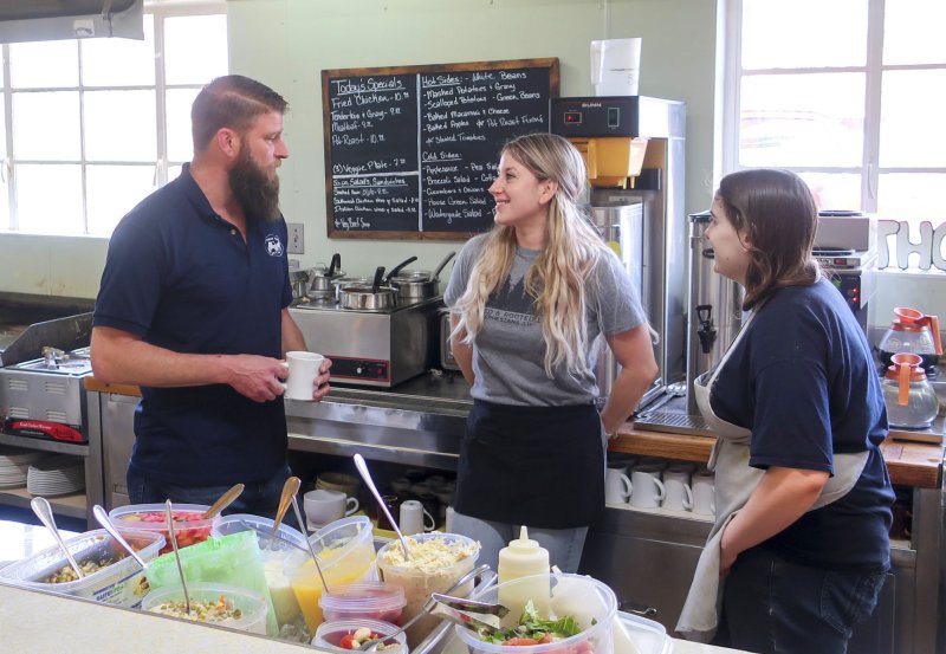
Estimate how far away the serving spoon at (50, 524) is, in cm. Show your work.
Edge pixels: (36, 497), (77, 578)
Real size parallel to the image plane ≈ 13.8 cm
Apparent size = sqrt((77 - 36)^2 + (578 - 497)^2) = 91 px
Focal length ≈ 1050 px
Depth = focal length * real size / apparent size = 1050 * 13.8 / 91 = 159.2 cm
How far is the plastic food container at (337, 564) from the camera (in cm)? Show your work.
Edge pixels: (294, 595), (372, 527)
Real size parallel to the image plane ≈ 14.8 cm
Apparent size = sqrt((372 - 294)^2 + (595 - 527)^2) = 103 px
Depth = focal length * real size / apparent size = 1050 * 14.8 / 103 = 150.9 cm
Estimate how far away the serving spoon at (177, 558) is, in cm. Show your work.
Edge pixels: (166, 500), (189, 616)
Real size parallel to the image plane ≈ 16.2 cm
Apparent size = sqrt((189 - 166)^2 + (616 - 500)^2) = 118 px
Depth = focal length * real size / apparent size = 1050 * 16.2 / 118 = 144.2 cm
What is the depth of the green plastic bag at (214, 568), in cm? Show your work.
Edge pixels: (147, 580), (267, 581)
Real size parallel to the image plane ≈ 16.8 cm
Apparent size = sqrt((267 - 147)^2 + (581 - 580)^2) = 120 px
Depth = focal length * real size / apparent size = 1050 * 16.8 / 120 = 147.0 cm
